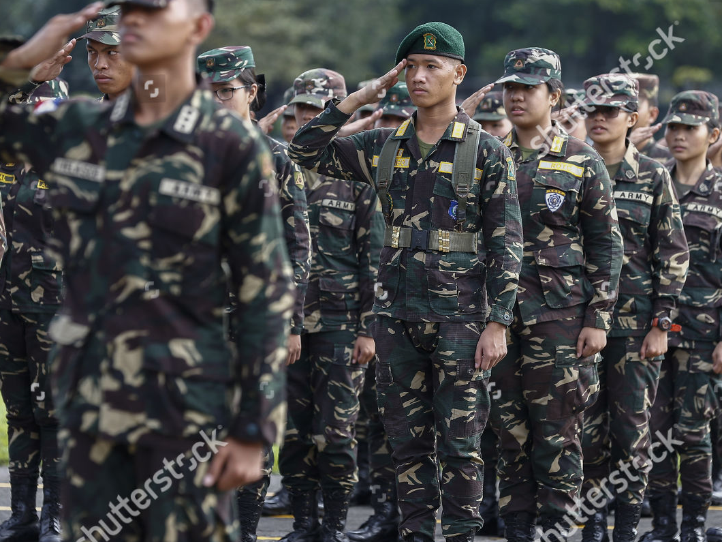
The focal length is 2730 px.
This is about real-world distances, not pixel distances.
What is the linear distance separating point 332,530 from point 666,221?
251 centimetres

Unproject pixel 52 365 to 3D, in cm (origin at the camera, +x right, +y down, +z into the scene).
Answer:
(-91, 28, 801)

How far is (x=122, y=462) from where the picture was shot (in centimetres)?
759

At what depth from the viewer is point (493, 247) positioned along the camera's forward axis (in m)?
12.4

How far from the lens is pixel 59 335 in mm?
7650

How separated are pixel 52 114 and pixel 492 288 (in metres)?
4.60

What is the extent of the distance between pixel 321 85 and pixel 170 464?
1008cm

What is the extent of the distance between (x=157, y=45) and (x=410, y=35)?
493 centimetres

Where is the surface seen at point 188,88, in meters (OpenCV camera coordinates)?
(-0.49, -0.51, 7.73)

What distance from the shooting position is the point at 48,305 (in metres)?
14.2

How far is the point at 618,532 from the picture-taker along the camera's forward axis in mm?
14629

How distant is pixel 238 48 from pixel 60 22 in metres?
6.75

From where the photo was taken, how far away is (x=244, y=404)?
7.48 meters

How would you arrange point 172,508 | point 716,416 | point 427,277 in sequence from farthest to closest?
point 716,416 > point 427,277 > point 172,508

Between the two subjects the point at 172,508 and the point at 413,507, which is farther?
the point at 413,507

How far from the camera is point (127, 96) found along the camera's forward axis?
7.91m

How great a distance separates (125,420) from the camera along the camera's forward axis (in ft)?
24.3

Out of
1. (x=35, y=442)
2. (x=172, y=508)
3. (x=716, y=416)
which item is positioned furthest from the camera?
(x=716, y=416)

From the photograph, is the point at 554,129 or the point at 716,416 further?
the point at 716,416

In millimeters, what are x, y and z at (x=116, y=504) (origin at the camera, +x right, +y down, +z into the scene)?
(-676, 645, 7532)

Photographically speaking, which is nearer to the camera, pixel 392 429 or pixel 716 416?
pixel 392 429

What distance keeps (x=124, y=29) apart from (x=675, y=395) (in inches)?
352

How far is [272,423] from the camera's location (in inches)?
294
